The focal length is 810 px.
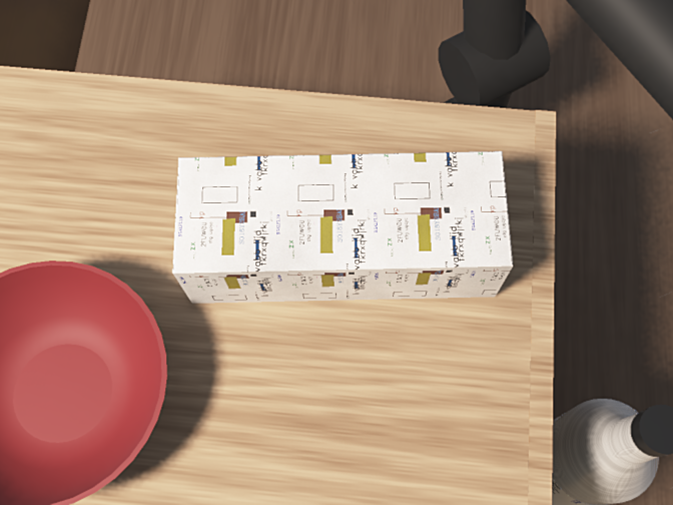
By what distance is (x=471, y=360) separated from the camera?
20.22 inches

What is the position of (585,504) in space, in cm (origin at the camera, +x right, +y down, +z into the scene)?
(19.4, 19.6, 62.8)

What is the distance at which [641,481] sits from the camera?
1.873 ft

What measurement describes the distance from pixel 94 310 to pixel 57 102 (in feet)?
0.543

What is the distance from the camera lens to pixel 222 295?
1.680 ft

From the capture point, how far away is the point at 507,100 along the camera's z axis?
2.528 feet

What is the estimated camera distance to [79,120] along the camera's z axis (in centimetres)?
57.6

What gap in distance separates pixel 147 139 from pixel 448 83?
1.028 feet

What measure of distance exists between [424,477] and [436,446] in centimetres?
2.0

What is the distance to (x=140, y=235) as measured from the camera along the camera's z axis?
21.48 inches

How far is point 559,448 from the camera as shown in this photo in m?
0.598

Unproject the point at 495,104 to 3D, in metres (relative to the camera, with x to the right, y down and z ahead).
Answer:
(0.150, -0.139, 0.762)

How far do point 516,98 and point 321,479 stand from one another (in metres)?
0.566

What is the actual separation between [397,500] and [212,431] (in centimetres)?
12.0

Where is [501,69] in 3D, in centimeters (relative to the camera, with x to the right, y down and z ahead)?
(14.3, -15.9, 70.4)

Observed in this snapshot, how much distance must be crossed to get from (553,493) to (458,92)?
361 millimetres

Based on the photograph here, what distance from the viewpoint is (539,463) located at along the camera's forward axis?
491 millimetres

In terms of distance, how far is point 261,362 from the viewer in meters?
0.515
